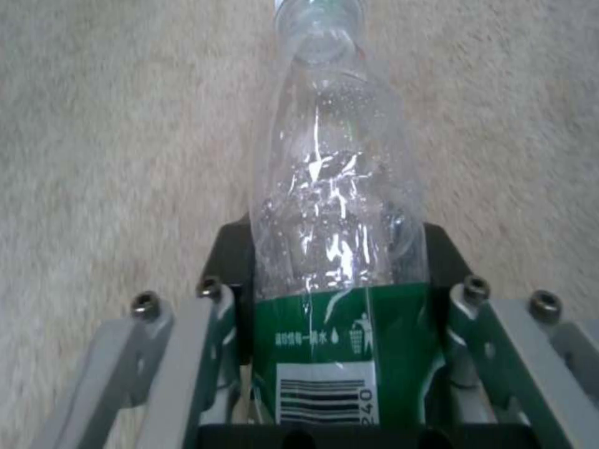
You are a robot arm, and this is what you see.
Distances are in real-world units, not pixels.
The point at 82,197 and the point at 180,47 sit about 9 cm from each other.
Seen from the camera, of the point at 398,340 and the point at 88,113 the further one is the point at 88,113.
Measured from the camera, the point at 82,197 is 18 cm away.
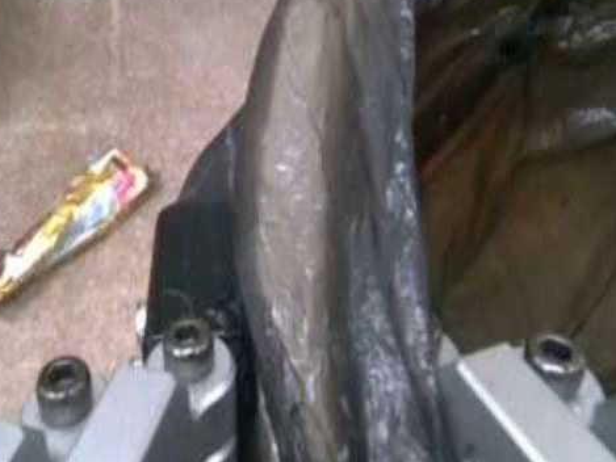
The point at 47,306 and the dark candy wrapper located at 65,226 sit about 6 cm from each other.
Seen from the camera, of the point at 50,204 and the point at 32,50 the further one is the point at 32,50.
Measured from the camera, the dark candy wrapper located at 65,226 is 62 cm away.
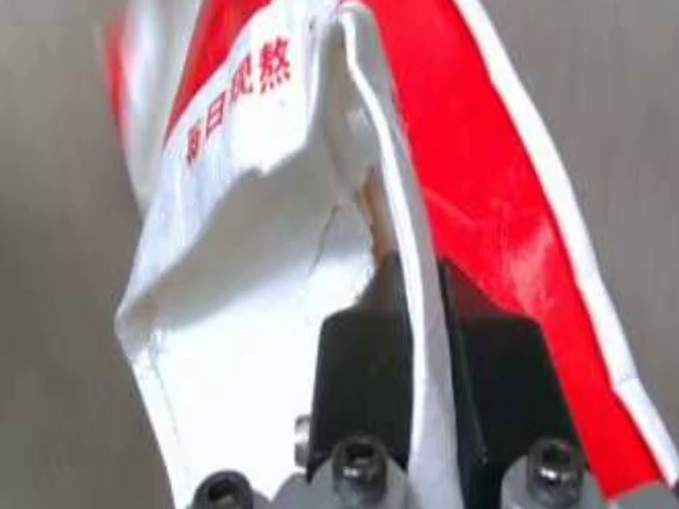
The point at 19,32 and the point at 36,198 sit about 10 cm from each other.
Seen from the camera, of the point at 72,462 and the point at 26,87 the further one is the point at 26,87.
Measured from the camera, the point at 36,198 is 38 cm away.
